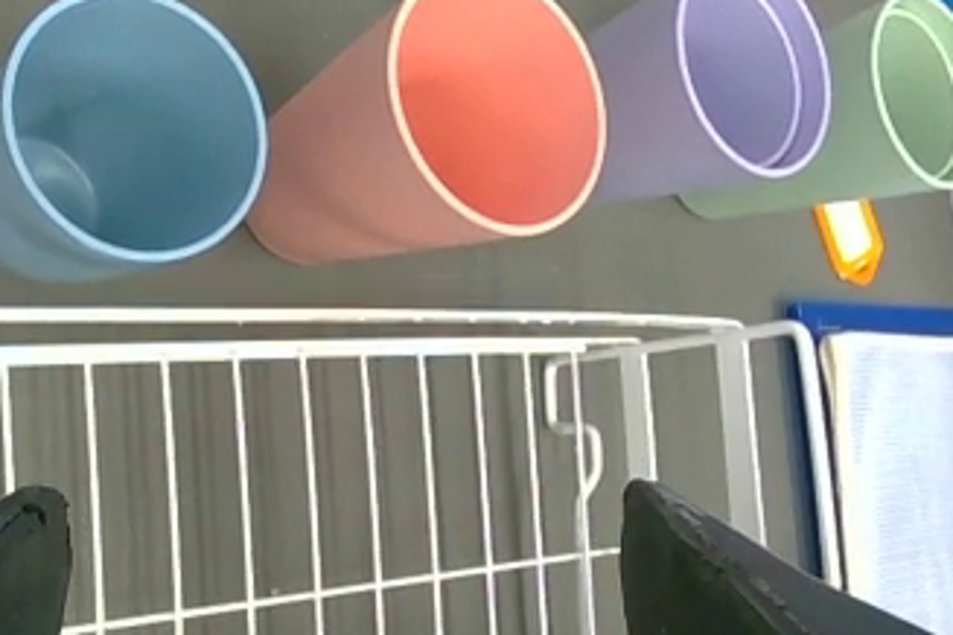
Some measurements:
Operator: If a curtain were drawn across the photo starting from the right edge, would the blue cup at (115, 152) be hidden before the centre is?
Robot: no
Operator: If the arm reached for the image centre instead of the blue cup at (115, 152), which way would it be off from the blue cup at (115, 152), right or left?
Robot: right
